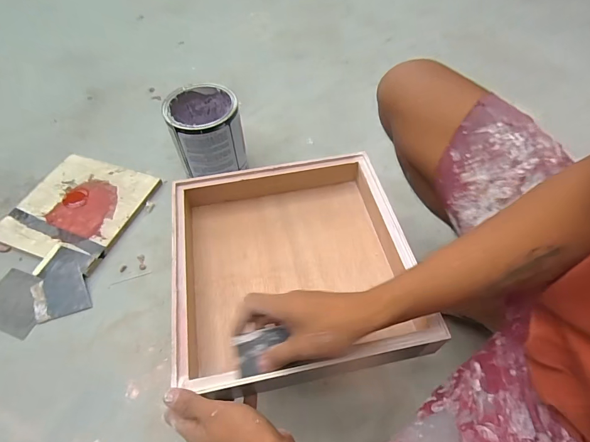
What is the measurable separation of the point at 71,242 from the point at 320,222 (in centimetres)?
59.1

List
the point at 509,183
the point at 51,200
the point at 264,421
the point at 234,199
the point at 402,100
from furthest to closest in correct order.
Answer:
the point at 51,200, the point at 234,199, the point at 402,100, the point at 509,183, the point at 264,421

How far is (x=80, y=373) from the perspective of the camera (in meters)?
0.634

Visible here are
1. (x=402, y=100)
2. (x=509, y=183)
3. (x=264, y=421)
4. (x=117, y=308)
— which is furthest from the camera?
(x=117, y=308)

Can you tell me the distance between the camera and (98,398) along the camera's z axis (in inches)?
24.12

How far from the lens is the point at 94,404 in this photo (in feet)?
1.997

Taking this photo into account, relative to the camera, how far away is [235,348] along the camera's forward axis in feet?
1.293

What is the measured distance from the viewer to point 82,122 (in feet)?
3.449

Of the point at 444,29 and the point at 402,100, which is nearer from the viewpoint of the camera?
the point at 402,100

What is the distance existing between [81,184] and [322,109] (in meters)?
0.680

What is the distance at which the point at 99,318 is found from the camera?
2.297 ft

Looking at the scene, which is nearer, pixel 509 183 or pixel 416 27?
pixel 509 183

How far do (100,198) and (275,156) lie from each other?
456mm

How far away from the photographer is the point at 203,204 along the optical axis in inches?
22.80

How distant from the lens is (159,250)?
31.85 inches

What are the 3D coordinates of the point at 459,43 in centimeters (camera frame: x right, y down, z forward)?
(60.0, -64.5, 128.9)

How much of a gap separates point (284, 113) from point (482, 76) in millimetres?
709

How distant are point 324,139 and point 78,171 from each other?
65.3 cm

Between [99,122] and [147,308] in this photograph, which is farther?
[99,122]

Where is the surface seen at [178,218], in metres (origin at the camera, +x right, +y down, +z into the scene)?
(-0.167, -0.003, 0.509)

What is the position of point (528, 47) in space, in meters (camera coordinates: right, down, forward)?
(0.812, -0.603, 1.230)

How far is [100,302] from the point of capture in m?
0.719

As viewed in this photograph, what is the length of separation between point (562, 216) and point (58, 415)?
775 mm
